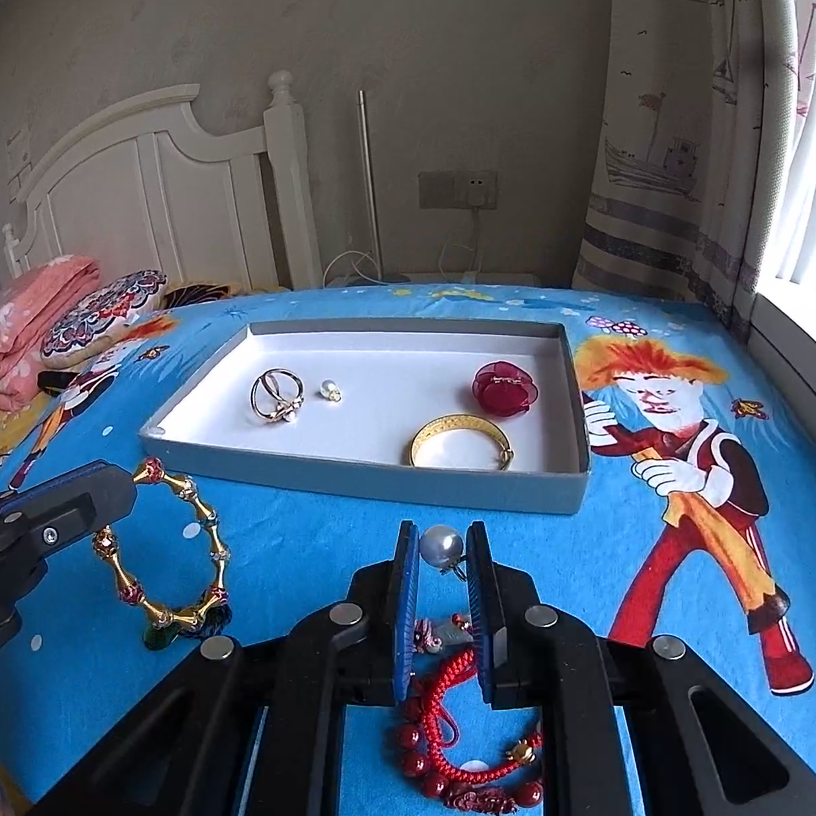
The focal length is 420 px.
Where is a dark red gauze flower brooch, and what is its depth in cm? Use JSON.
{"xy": [505, 389], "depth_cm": 26.5}
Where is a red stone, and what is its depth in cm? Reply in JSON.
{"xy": [416, 765], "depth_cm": 11.6}
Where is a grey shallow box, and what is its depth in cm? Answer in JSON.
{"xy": [401, 374], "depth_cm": 32.4}
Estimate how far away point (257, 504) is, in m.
0.23
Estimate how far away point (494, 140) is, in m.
0.73
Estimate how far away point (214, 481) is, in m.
0.25
